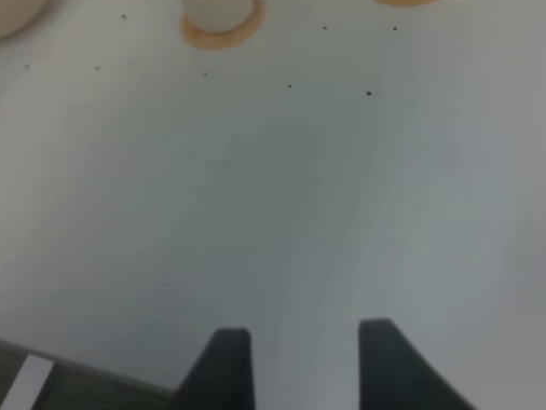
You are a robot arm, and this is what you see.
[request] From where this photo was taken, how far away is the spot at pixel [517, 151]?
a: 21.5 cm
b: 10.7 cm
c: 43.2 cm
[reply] c: 43.2 cm
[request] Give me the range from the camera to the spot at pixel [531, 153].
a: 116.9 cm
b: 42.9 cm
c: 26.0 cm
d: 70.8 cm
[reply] b: 42.9 cm
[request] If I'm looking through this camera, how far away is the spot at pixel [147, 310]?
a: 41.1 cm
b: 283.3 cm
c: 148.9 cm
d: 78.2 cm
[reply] a: 41.1 cm
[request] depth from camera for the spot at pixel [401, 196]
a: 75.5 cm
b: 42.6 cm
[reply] b: 42.6 cm
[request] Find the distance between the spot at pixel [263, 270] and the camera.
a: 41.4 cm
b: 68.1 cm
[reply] a: 41.4 cm
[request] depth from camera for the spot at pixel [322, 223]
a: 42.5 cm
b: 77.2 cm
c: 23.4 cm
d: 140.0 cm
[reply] a: 42.5 cm
